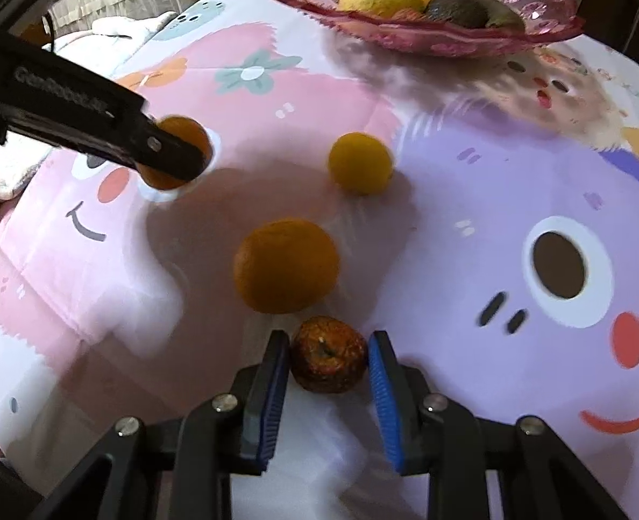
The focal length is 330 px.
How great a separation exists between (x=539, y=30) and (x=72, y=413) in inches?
17.66

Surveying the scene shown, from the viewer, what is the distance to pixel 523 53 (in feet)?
0.735

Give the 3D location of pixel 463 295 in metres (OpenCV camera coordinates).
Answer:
(0.069, 0.017, 0.147)

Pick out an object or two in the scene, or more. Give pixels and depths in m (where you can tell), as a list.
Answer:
- shrivelled brown fruit [328, 355]: 0.113 m
- pink bowl [553, 32]

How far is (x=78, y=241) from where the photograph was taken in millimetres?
198

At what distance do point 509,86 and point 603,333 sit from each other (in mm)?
196

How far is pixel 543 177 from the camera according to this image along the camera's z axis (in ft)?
0.549

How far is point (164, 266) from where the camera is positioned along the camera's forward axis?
17.7cm

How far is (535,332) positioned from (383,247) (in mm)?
89

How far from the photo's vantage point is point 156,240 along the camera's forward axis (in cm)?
18.5

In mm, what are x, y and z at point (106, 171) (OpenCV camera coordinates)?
(-175, -71, 223)

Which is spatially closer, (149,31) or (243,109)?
(243,109)

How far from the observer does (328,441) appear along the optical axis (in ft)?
0.425

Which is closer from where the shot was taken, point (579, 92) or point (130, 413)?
point (130, 413)

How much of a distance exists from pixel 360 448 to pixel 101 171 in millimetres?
272

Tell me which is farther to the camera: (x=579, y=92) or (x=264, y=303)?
(x=579, y=92)

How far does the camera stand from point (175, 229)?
0.187m

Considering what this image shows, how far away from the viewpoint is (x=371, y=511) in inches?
4.44
